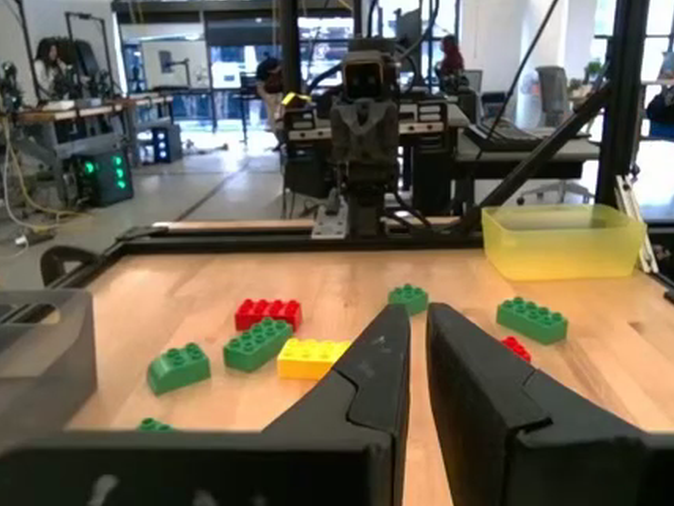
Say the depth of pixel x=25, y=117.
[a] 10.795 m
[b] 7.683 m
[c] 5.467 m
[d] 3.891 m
d
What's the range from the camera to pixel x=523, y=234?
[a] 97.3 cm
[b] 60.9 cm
b
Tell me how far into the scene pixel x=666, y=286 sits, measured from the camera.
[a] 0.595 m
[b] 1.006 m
a
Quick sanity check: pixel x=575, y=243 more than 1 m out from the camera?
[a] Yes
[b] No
b
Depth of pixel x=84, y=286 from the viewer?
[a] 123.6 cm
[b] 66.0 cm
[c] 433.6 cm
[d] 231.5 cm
b
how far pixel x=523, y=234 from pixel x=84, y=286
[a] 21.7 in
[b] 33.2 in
a
